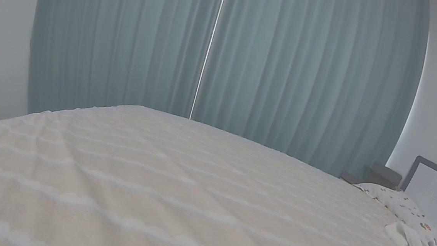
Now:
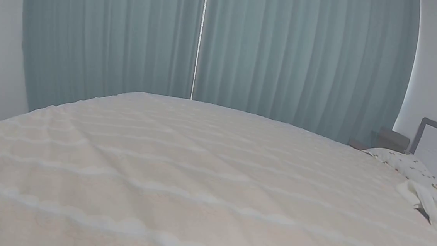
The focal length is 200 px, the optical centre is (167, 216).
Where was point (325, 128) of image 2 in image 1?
[319, 159]
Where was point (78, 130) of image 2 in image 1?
[66, 145]
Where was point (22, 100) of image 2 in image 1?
[23, 98]
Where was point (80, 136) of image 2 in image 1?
[67, 153]
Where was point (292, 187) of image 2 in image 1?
[280, 231]
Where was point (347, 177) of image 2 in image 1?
[338, 217]
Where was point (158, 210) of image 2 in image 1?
out of view
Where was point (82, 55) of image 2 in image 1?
[88, 61]
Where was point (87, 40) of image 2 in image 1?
[94, 47]
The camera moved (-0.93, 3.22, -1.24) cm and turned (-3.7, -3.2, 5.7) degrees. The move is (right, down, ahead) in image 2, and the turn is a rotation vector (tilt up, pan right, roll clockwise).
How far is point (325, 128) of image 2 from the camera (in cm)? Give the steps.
Same point in image 1: (319, 159)
Lens distortion: too large to triangulate
Depth by eye ≈ 122.2 cm
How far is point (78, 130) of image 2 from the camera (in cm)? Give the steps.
Same point in image 1: (66, 145)
Lens distortion: too large to triangulate
Depth by eye ≈ 36.1 cm
